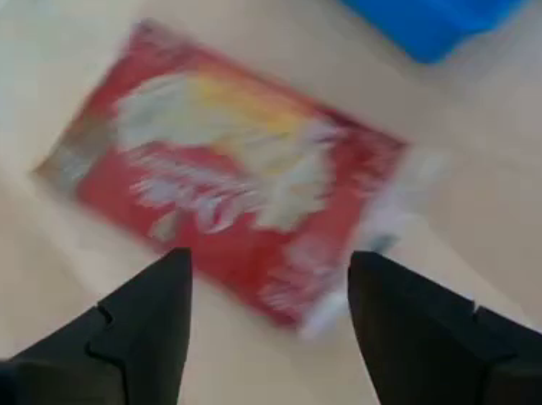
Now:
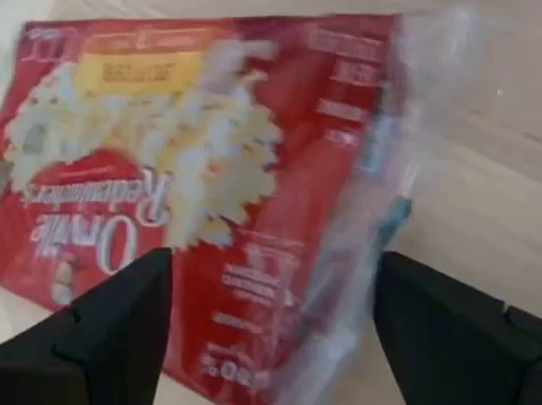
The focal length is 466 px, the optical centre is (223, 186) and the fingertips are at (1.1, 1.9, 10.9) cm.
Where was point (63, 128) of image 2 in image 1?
[175, 121]
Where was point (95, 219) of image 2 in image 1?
[200, 193]
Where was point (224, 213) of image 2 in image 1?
[294, 215]
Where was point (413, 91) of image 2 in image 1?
[406, 179]
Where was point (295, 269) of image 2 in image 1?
[329, 255]
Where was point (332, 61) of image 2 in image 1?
[370, 154]
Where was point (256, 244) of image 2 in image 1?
[307, 236]
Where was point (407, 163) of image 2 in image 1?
[395, 211]
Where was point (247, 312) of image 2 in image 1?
[293, 272]
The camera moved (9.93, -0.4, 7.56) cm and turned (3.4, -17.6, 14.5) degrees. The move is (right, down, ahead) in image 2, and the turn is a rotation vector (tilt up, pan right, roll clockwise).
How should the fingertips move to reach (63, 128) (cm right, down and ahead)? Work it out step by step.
In image 1: (175, 121)
Lens distortion: small
Corrected for the turn = (175, 121) rotated by (-3.4, 17.6, -14.5) degrees = (306, 144)
Parallax in x = 306 - 63 = 243 px
Pixels from centre = 306 - 223 = 83 px
Depth = (focal length * move right - pixels from centre * move ahead) / parallax = (466 * 9.93 - 83 * 7.56) / 243 = (4627.38 - 627.48) / 243 = 3999.9 / 243 = 16.5 cm
Right of the camera = (x - centre x) * depth / focal length = (63 - 223) * 16.5 / 466 = -5.7 cm
Down from the camera = (y - centre y) * depth / focal length = (128 - 186) * 16.5 / 466 = -2.1 cm
From the fingertips = (right, down, depth) - fingertips = (-5.7, -2.1, 16.5) - (1.1, 1.9, 10.9) = (-6.8, -4.0, 5.6) cm
Would the fingertips close on that exact spot? no
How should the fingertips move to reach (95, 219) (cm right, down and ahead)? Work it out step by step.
In image 1: (200, 193)
Lens distortion: small
Corrected for the turn = (200, 193) rotated by (-3.4, 17.6, -14.5) degrees = (351, 208)
Parallax in x = 351 - 95 = 256 px
Pixels from centre = 351 - 223 = 128 px
Depth = (focal length * move right - pixels from centre * move ahead) / parallax = (466 * 9.93 - 128 * 7.56) / 256 = (4627.38 - 967.68) / 256 = 3659.7 / 256 = 14.3 cm
Right of the camera = (x - centre x) * depth / focal length = (95 - 223) * 14.3 / 466 = -3.9 cm
Down from the camera = (y - centre y) * depth / focal length = (219 - 186) * 14.3 / 466 = 1.0 cm
From the fingertips = (right, down, depth) - fingertips = (-3.9, 1.0, 14.3) - (1.1, 1.9, 10.9) = (-5.0, -0.9, 3.4) cm
Would the fingertips close on that exact spot? no
